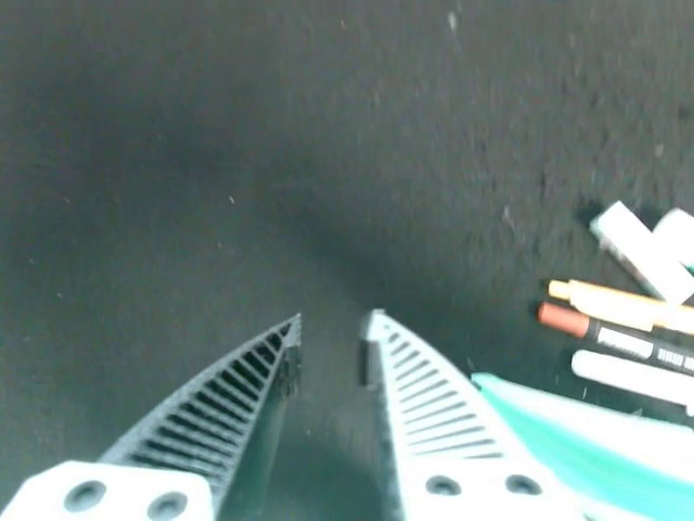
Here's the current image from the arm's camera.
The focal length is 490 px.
If you stretched a string from the white marker seen at (634,375) straight to the yellow pen seen at (613,305), how long would it be? Answer: 3.9 centimetres
Which has more distance from the camera: the spot at pixel (66,38) or the white marker seen at (634,375)? Answer: the spot at pixel (66,38)
How far does the camera sit from the yellow pen seen at (613,305)? Answer: 27.1 centimetres
Give the depth of the red-capped marker seen at (564,317) relative to the camera. Answer: 27.6 centimetres
Depth to the spot at pixel (90,204), please. Answer: 30.6 centimetres
